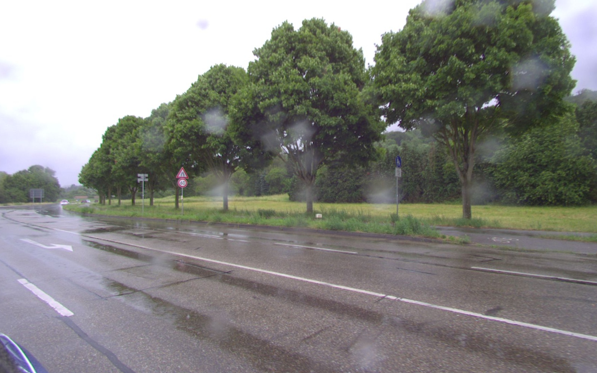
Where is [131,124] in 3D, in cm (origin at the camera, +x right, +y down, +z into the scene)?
(-2321, -839, 4897)

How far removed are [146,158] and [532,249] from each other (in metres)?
35.3

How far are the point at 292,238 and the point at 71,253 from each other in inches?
264

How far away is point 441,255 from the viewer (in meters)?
11.3

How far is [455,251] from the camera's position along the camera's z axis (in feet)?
35.9

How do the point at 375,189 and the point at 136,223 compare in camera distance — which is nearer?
the point at 136,223

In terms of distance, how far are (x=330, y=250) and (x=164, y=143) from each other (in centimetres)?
2350

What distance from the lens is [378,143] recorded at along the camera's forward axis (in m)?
22.5

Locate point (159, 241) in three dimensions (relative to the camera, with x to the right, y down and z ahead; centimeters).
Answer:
(-469, 182, 1181)

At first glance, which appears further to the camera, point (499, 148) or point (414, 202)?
point (414, 202)

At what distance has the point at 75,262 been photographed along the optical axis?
26.1ft

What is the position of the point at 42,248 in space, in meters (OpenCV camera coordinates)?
(-7.66, 1.80, 10.52)

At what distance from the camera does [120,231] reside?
15685 millimetres

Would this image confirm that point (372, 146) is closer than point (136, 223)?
Yes

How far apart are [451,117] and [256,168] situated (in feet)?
61.0

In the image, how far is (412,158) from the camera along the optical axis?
1967 inches

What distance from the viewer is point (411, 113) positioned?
45.6 feet

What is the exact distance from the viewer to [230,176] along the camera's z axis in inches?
1177

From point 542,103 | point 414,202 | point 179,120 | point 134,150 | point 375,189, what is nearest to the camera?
point 542,103

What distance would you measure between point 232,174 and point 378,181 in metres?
28.7

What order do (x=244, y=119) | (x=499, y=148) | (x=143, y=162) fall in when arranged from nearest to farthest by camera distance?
(x=499, y=148) → (x=244, y=119) → (x=143, y=162)

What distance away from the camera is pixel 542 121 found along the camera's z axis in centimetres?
1418

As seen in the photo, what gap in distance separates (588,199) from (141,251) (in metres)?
41.2
